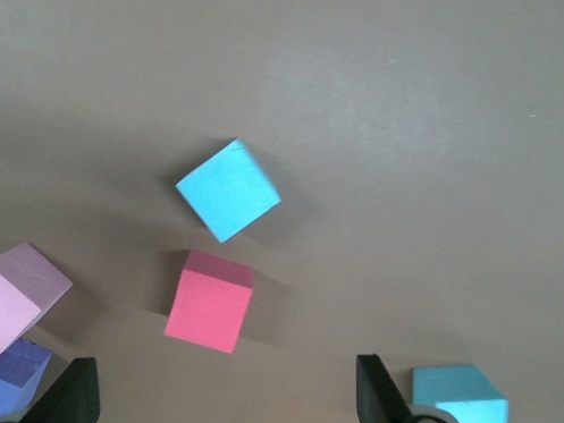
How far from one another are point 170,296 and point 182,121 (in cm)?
16.5

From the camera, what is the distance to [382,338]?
17.14 inches

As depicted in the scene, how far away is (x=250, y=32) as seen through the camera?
1.227ft

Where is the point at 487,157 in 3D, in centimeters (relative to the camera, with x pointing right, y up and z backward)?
(18.6, 5.0, -40.8)

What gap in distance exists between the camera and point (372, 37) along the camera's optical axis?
0.381 meters

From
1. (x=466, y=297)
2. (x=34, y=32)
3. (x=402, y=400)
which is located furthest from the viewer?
(x=466, y=297)

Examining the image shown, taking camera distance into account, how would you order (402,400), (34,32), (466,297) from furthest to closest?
1. (466,297)
2. (34,32)
3. (402,400)

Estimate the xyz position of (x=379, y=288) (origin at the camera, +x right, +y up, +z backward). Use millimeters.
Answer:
(92, -73, -425)

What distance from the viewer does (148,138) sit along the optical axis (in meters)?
0.385

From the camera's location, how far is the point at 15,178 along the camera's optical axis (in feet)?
1.261

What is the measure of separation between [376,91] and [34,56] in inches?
11.85

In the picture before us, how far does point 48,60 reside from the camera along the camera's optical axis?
367 millimetres

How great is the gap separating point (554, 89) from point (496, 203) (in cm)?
11.2

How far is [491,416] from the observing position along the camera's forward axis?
39.2 centimetres

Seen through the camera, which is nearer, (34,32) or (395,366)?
(34,32)

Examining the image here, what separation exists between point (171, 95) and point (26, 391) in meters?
0.295

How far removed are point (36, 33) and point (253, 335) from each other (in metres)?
0.337

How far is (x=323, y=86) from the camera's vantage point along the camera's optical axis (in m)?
0.387

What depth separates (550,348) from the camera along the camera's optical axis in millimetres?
448

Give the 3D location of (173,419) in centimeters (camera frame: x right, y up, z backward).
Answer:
(-11.0, -20.9, -43.8)

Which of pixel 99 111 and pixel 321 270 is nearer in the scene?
pixel 99 111

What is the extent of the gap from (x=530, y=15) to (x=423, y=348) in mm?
319
